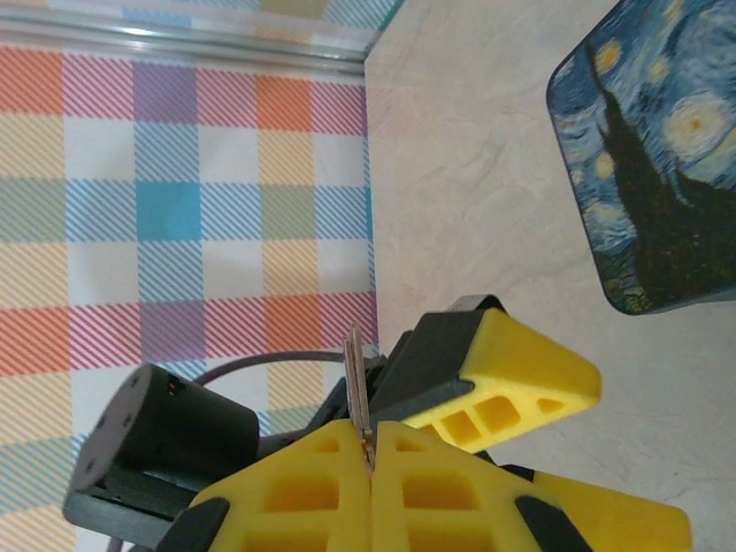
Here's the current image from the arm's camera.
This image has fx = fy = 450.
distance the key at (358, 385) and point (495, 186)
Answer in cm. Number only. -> 34.6
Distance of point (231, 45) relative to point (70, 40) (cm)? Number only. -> 21.4
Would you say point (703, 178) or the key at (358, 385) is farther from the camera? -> point (703, 178)
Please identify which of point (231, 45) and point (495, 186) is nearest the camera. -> point (495, 186)
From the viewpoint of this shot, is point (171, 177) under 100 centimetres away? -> Yes
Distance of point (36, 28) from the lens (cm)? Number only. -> 59.4
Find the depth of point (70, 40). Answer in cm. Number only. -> 61.4
